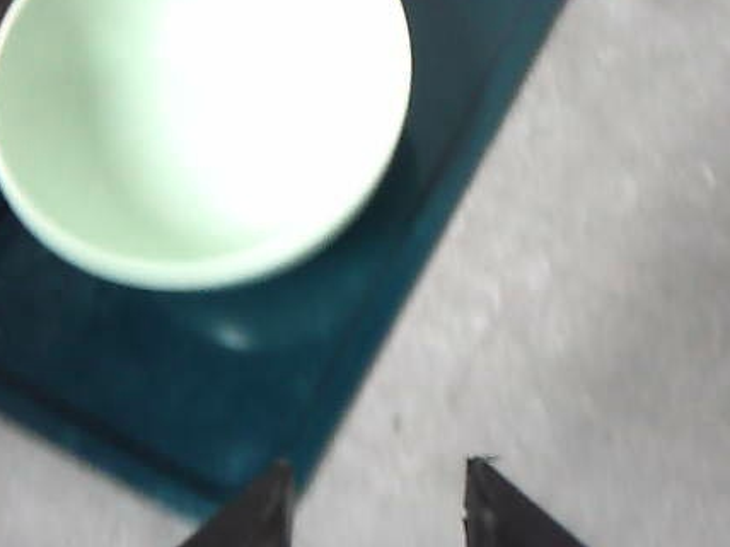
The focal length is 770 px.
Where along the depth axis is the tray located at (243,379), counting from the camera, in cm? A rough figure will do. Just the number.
27

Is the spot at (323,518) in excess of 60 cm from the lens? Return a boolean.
False

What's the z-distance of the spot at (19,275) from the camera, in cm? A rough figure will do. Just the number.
29

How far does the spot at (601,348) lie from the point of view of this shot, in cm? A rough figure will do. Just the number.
27

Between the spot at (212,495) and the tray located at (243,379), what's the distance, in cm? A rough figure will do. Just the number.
4

